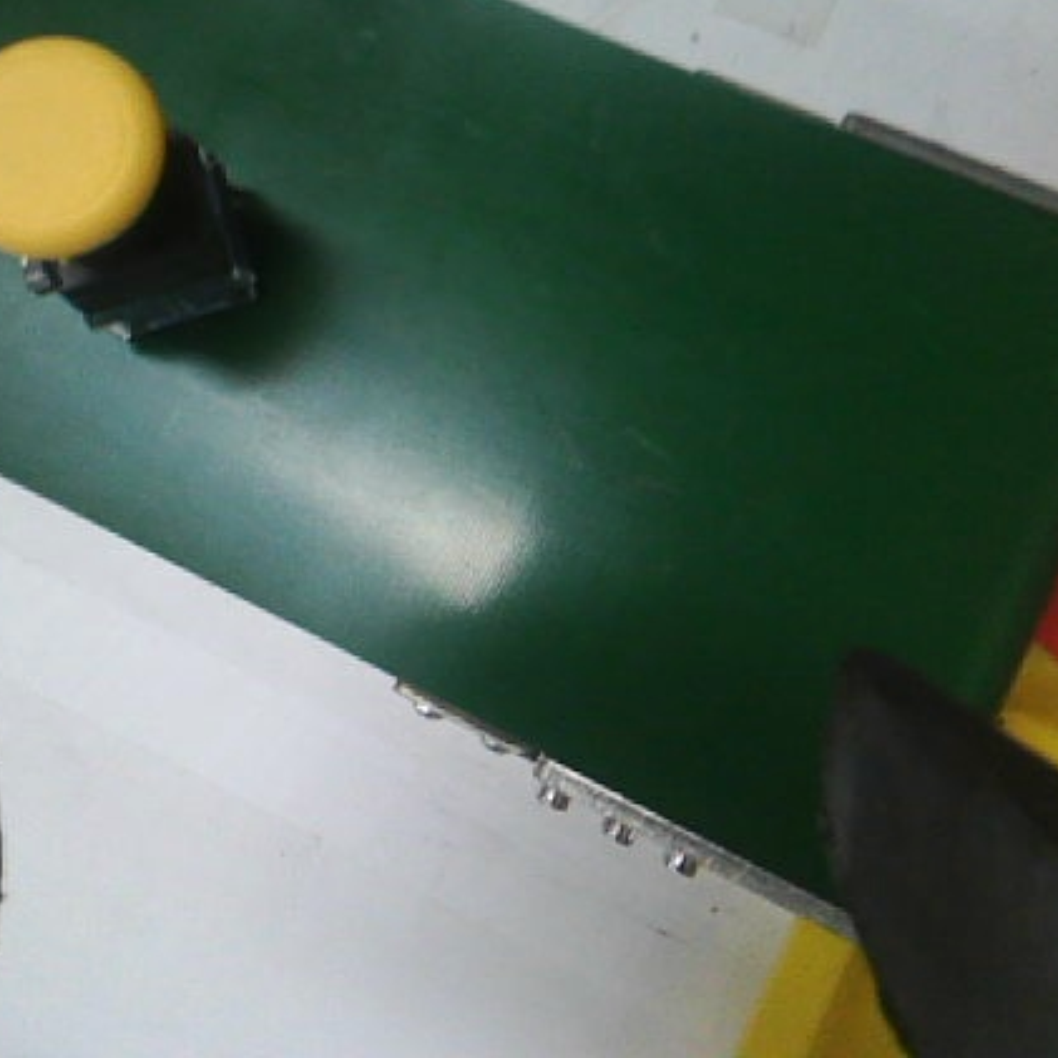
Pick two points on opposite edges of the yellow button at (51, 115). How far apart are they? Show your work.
True span ≈ 3.6 cm
Endpoints: (51, 38), (51, 257)
Span in the image = 257 - 38 = 219 px
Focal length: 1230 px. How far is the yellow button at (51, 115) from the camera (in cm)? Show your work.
Depth = focal length × true span / span in the image = 1230 × 3.6 / 219 = 20.2 cm
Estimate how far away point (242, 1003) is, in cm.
31.6
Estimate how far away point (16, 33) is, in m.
0.28
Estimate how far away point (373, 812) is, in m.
0.32
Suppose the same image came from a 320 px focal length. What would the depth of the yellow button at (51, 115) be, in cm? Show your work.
Depth = focal length × true span / span in the image = 320 × 3.6 / 219 = 5.3 cm
